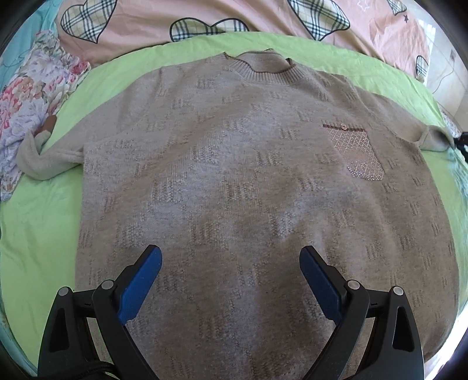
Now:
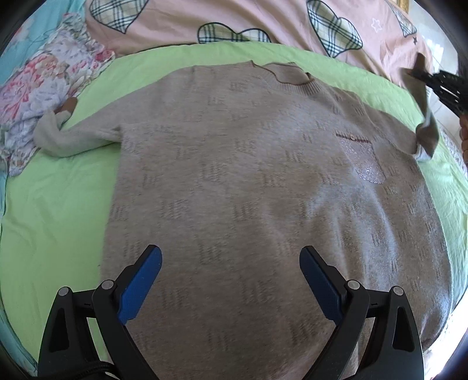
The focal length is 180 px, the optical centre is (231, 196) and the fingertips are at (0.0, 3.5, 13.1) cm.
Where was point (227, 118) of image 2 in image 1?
[192, 121]
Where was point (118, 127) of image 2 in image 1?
[82, 147]
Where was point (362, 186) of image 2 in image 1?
[355, 187]
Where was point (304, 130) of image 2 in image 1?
[282, 125]
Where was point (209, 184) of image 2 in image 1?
[162, 206]
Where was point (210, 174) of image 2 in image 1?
[163, 195]
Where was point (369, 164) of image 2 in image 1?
[364, 157]
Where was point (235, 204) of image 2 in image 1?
[194, 225]
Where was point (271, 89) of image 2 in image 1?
[246, 81]
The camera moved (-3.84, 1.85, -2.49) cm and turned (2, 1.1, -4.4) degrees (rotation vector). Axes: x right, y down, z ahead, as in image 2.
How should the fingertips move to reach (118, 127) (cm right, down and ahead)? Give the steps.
Same point in image 1: (82, 147)
Lens distortion: too large to triangulate
Depth by eye ≈ 18.7 cm
Right of the camera ≈ -14.6 cm
Down from the camera ≈ -9.0 cm
From the fingertips = (right, down, depth) - fingertips = (-14.6, -9.0, 18.7) - (0.0, 3.5, 13.1) = (-14.6, -12.5, 5.6) cm
Would the fingertips close on that exact spot? no
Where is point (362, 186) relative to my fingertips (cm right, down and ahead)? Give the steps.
Same point in image 1: (355, 187)
Lens distortion: too large to triangulate
Depth by eye ≈ 18.5 cm
Right of the camera ≈ 16.8 cm
Down from the camera ≈ -1.3 cm
From the fingertips = (right, down, depth) - fingertips = (16.8, -1.3, 18.5) - (0.0, 3.5, 13.1) = (16.8, -4.8, 5.4) cm
Would the fingertips close on that exact spot? no
